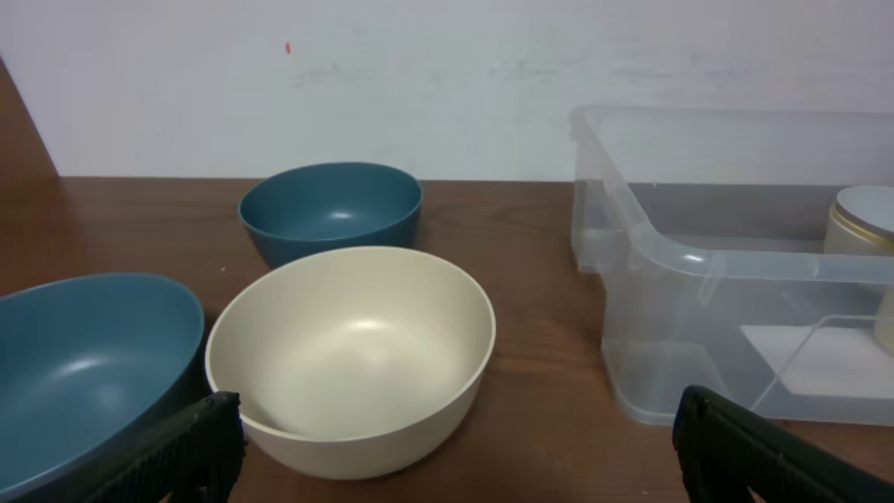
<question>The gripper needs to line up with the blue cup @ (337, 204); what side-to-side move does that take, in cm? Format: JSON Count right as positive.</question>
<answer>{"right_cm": -12.0}</answer>
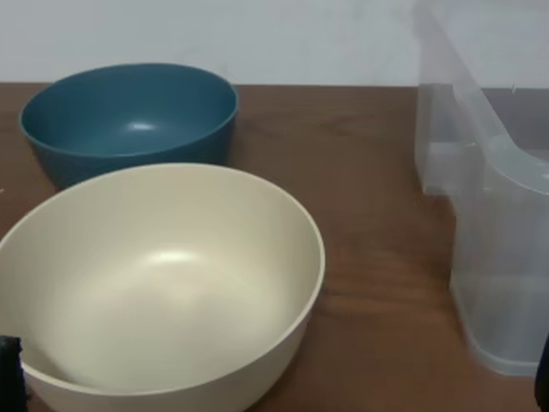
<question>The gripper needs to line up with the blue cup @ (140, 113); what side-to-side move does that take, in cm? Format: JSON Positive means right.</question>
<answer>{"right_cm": -11.7}</answer>
